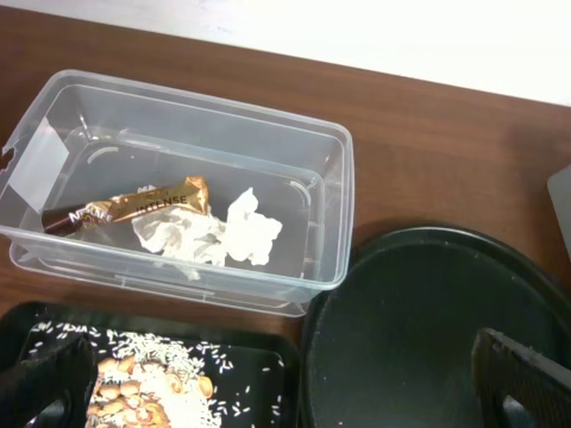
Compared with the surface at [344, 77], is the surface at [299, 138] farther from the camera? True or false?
False.
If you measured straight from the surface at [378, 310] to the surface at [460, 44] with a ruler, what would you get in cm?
About 42.5 centimeters.
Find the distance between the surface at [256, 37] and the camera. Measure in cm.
About 59.0 centimeters.
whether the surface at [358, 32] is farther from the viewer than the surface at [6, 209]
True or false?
True.
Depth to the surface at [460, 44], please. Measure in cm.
About 58.1 centimeters.
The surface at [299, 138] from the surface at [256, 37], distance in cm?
About 24.5 centimeters.
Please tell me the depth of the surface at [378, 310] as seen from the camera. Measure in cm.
About 43.6 centimeters.
